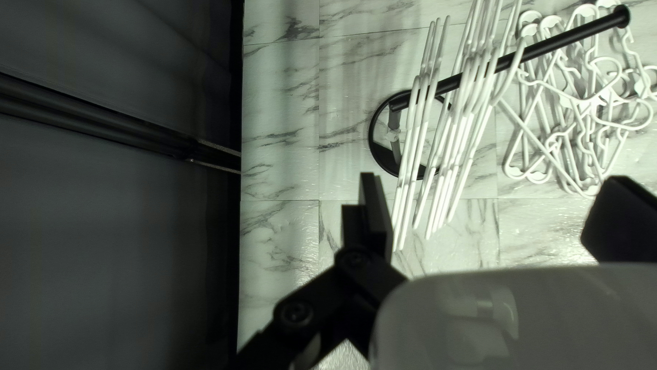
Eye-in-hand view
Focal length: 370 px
Which of the spot at x=377, y=287 and the spot at x=151, y=347 is at the front, depth-wise? Tell me briefly.
That would be the spot at x=377, y=287.
Distance of the spot at x=151, y=347 relative to the spot at x=27, y=191, in inches? Tell me briefly.
approx 12.7 inches
How far off is the spot at x=496, y=54 from whoever took this picture, in inches? Tell me briefly.
The camera is 12.2 inches from the spot at x=496, y=54.
